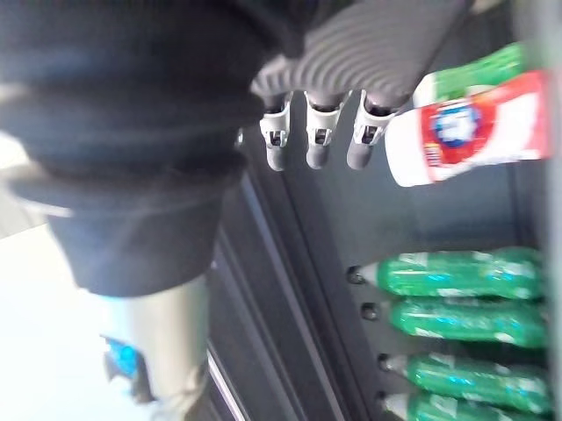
- the point at <87, 35> or the point at <367, 82> farther away: point at <367, 82>
- the point at <267, 20> depth from viewpoint (cm): 4.9
- Distance (the point at <154, 310>, the point at <123, 341>) (cm): 1.4
- the point at <123, 341> distance from lens (cm): 7.2
